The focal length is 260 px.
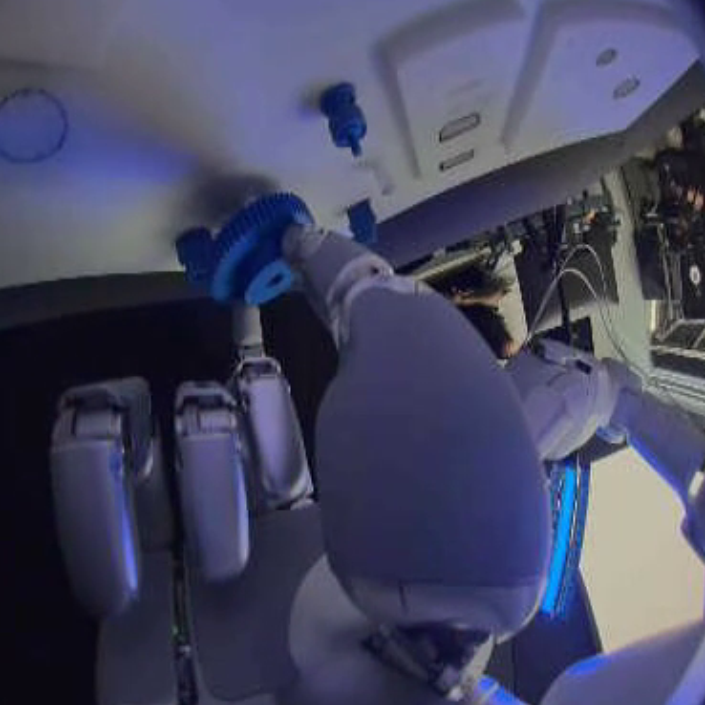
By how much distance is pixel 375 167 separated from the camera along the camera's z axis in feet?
0.463

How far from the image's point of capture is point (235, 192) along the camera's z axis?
0.355ft

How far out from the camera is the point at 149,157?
0.201 ft

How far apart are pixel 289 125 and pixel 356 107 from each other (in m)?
0.027

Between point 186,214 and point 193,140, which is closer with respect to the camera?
point 193,140

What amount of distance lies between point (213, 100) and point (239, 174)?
4.2cm

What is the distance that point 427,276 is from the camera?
4.975 feet

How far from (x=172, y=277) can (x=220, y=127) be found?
138mm

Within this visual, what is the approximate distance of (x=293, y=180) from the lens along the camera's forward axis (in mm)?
122

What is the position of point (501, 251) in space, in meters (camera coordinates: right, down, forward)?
(0.761, -0.404, 1.164)

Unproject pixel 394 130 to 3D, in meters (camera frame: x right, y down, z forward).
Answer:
(0.024, -0.088, 0.111)

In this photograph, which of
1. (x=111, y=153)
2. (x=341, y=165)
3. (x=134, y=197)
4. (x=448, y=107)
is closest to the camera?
(x=111, y=153)

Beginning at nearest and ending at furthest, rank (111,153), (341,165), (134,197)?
(111,153) < (134,197) < (341,165)

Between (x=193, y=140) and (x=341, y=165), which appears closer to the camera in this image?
(x=193, y=140)

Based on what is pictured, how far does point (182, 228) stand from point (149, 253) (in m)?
0.026

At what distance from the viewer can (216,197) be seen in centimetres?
10.5

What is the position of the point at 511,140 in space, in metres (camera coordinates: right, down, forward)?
(0.112, -0.114, 0.137)

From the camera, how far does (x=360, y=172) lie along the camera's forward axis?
0.465ft

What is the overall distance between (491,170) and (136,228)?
10.35 inches

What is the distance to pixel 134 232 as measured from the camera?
3.54 inches

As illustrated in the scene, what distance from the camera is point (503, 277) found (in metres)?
1.513

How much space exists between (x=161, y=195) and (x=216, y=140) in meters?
0.034
